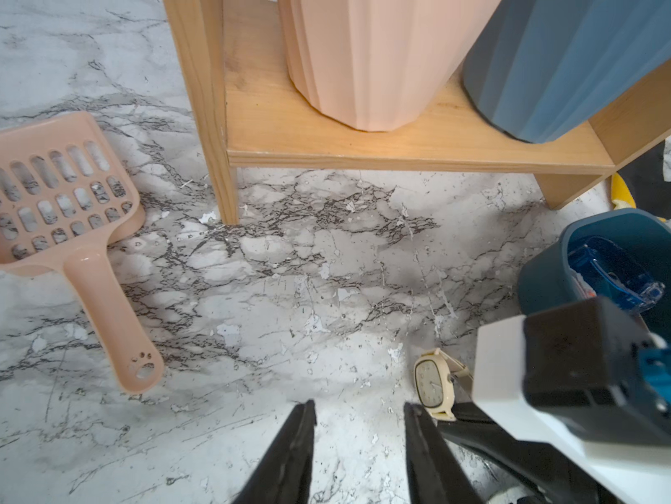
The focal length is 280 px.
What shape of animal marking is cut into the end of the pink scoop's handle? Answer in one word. Paw
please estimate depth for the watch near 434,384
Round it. ~7in
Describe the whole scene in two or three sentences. A pink slotted scoop lies on the left of a marble-look surface, and a wooden shelf at the top holds a pink container and a blue one. On the right, a small cream watch sits beside part of a black and white device, with a blue container behind it. Two dark gripper fingers reach in from the bottom edge.
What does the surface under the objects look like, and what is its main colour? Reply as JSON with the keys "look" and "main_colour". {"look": "marble", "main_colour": "white"}
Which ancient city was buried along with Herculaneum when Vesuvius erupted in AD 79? Pompeii
